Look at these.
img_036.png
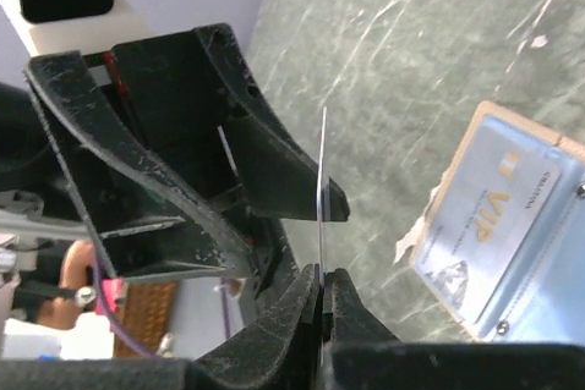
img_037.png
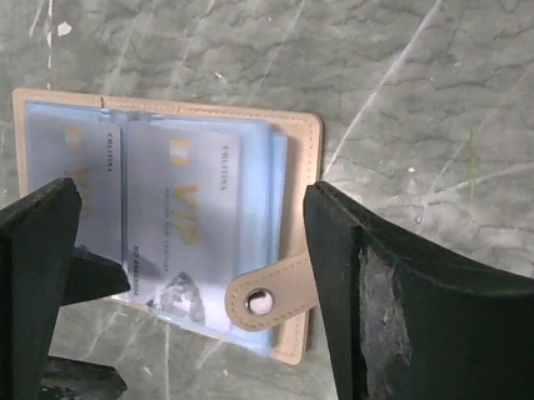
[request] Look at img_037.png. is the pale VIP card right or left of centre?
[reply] Left
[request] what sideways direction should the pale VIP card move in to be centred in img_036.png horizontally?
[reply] Left
